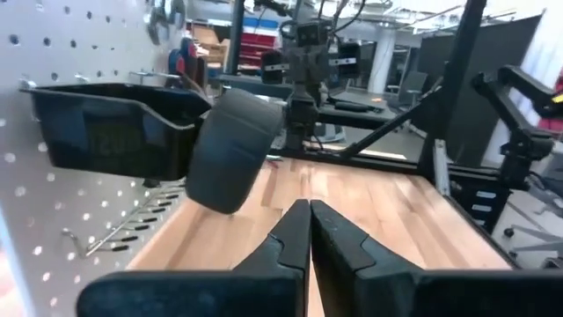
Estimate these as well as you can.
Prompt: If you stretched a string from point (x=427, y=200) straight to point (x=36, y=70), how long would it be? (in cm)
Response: 64.3

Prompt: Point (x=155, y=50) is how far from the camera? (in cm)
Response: 32.8

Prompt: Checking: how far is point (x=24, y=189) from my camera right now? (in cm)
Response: 18.2

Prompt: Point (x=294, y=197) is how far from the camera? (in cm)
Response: 55.0

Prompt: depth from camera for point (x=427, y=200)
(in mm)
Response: 603

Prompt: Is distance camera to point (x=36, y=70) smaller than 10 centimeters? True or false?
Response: False

